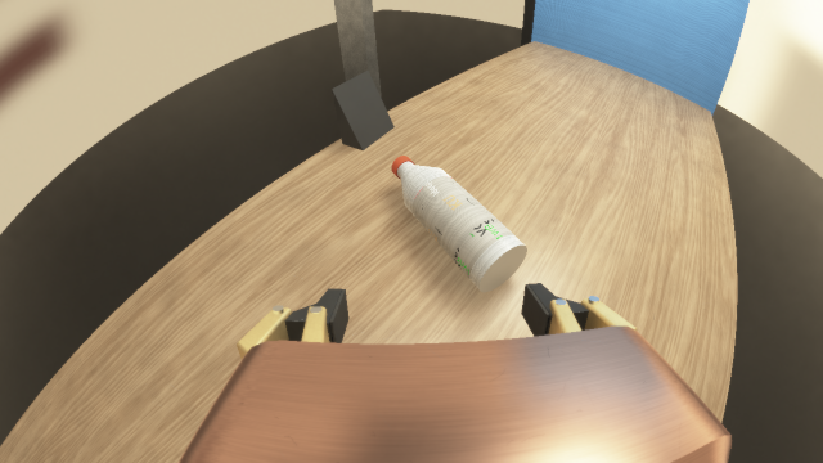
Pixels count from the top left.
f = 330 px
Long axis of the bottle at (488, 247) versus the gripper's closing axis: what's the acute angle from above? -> 59°
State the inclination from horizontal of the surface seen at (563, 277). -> 0°
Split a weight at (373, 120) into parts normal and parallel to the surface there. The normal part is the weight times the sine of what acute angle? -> 24°
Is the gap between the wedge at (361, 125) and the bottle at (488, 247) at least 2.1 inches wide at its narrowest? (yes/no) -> yes
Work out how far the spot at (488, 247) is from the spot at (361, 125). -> 13.0 inches
